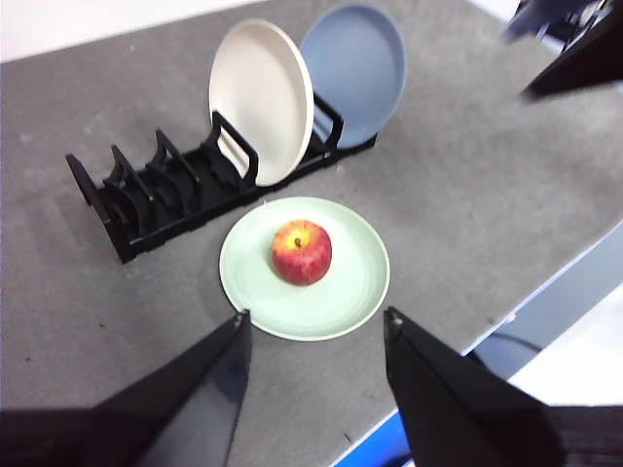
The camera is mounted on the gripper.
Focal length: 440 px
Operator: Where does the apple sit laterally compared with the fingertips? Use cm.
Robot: Roughly 2.0 centimeters to the left.
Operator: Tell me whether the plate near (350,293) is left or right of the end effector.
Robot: It's right for the plate.
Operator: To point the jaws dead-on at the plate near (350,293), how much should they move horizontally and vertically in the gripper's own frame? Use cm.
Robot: Move the gripper 3.8 centimeters to the right and 17.8 centimeters down.
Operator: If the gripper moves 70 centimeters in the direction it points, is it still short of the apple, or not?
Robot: nope
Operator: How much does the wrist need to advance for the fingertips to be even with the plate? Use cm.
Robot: 35.1 centimeters or so.
